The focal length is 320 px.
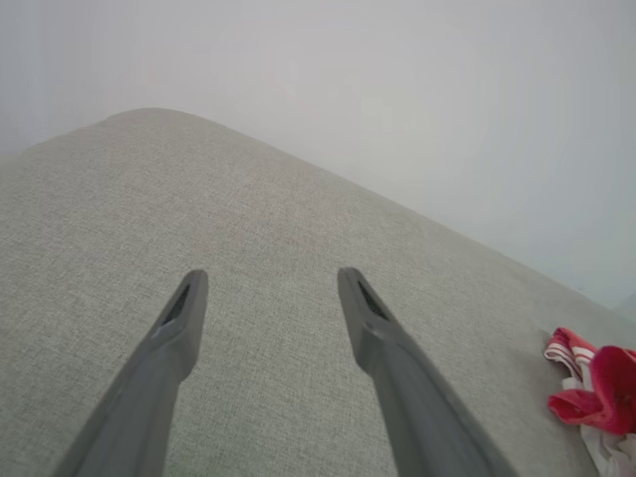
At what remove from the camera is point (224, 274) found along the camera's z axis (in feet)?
0.75

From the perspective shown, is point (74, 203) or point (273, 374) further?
point (74, 203)

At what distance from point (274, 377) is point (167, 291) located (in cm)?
8.7

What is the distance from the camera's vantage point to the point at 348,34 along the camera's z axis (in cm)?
54.8

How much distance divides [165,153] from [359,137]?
39.1 cm

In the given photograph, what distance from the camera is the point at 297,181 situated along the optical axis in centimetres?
39.7

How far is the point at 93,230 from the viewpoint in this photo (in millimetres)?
213

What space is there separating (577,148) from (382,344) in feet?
2.38

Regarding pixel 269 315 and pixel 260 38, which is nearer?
pixel 269 315

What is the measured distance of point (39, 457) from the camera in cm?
12.1

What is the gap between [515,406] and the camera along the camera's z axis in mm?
252

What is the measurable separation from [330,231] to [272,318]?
133 mm

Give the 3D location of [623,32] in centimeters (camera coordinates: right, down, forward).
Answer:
(46.2, -31.2, 52.8)

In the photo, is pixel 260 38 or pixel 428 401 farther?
pixel 260 38

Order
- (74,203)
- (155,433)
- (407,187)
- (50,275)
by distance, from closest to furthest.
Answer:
(155,433) → (50,275) → (74,203) → (407,187)

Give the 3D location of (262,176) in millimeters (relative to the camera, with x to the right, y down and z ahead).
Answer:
(-64, -71, 370)

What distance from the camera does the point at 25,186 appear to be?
0.22 metres

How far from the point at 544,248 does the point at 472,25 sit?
18.19 inches

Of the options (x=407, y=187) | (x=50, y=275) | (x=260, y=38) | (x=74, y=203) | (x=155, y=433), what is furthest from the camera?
(x=407, y=187)

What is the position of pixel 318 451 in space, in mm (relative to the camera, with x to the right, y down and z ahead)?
(1, 117, 173)

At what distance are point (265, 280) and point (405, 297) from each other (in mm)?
129

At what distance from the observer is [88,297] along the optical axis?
0.573 feet

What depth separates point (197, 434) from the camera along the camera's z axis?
0.502ft
